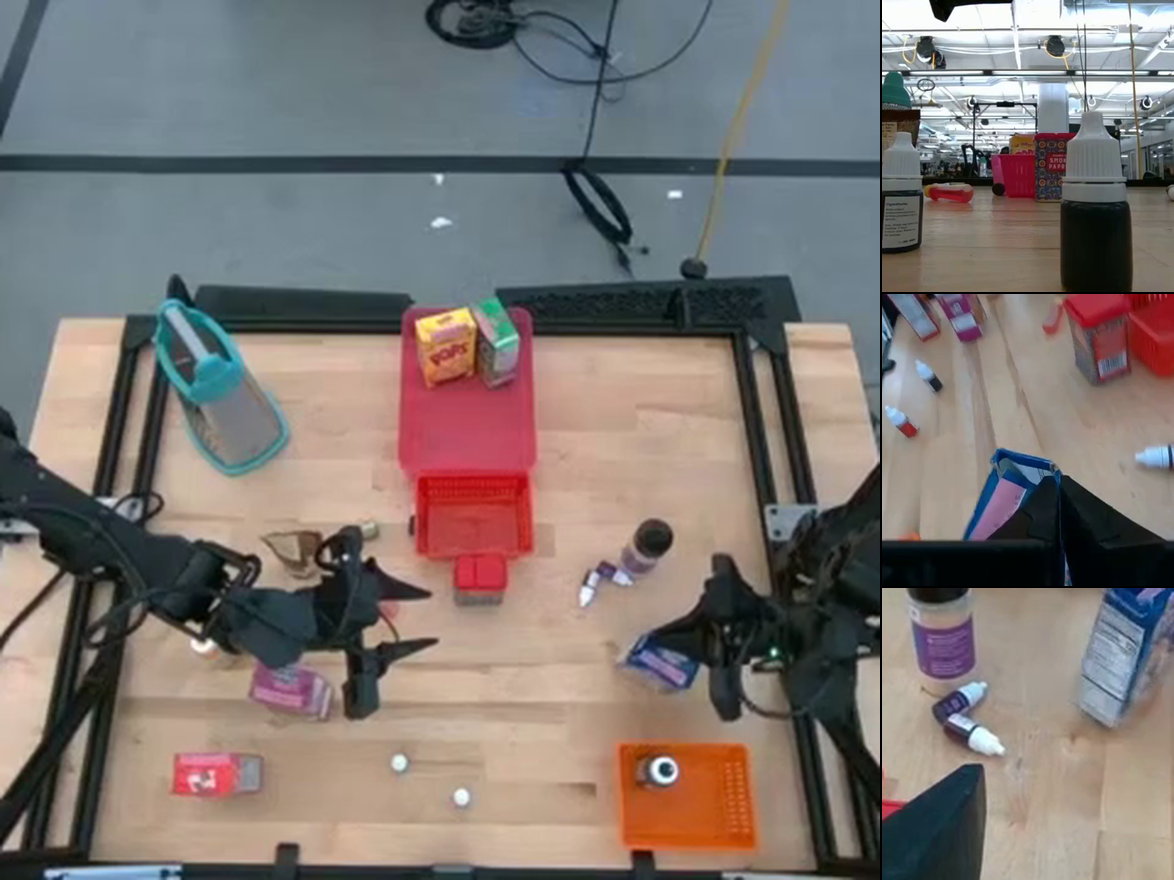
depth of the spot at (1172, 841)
That's 36.2 centimeters.
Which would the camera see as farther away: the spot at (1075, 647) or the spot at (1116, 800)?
The farther one is the spot at (1075, 647).
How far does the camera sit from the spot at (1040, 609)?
It's about 53.4 centimeters away.
